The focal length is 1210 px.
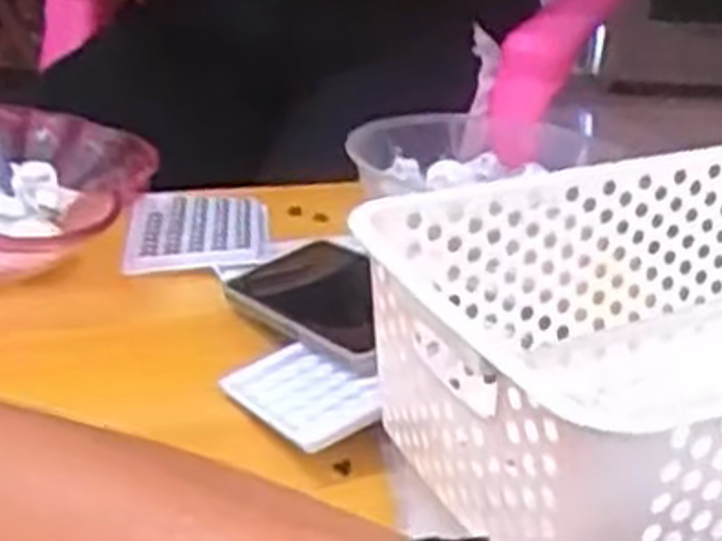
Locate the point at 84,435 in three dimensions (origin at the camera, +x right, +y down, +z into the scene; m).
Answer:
(-0.058, 0.035, 0.257)

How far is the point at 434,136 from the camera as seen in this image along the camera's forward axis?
1.043 metres

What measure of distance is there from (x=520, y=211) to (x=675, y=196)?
100mm

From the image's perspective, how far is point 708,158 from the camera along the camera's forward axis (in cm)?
63.4

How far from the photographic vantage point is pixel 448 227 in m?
0.571

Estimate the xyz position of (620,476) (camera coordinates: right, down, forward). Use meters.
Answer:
(0.090, 0.071, 0.413)

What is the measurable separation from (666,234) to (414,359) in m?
0.191

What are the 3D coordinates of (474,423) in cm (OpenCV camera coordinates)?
(4.5, 6.0, 47.3)

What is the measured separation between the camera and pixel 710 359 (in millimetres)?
672

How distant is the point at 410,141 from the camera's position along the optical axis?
3.404 feet

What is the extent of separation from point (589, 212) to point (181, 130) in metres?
0.773

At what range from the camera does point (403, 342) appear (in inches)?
20.55

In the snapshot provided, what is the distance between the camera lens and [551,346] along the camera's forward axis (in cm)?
63.5

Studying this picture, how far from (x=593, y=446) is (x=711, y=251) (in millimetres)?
283

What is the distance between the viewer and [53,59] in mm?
1314

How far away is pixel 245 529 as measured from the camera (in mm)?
232
